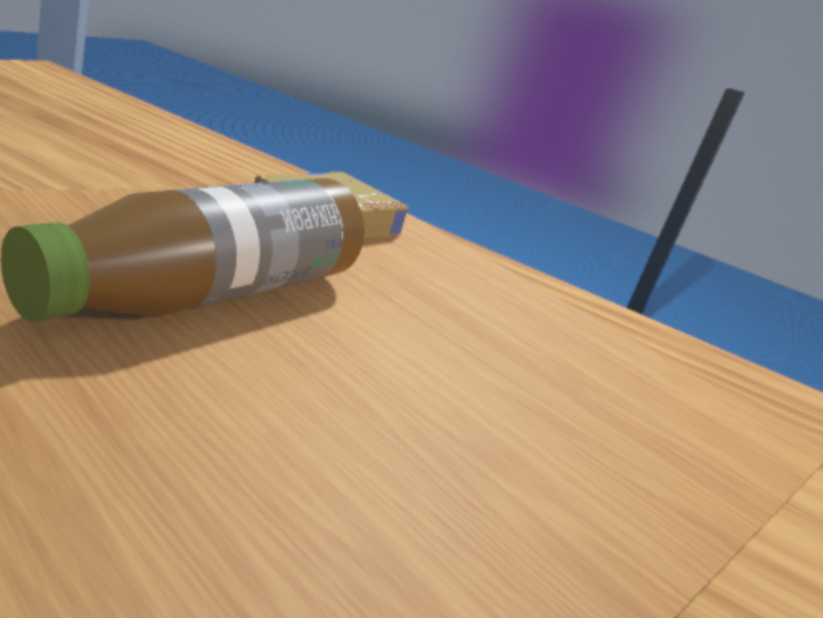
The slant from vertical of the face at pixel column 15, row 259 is 0°.
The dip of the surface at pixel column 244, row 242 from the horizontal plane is 62°.
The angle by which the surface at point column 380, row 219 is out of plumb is 1°.
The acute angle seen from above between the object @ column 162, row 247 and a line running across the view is 54°.
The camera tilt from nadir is 66°.
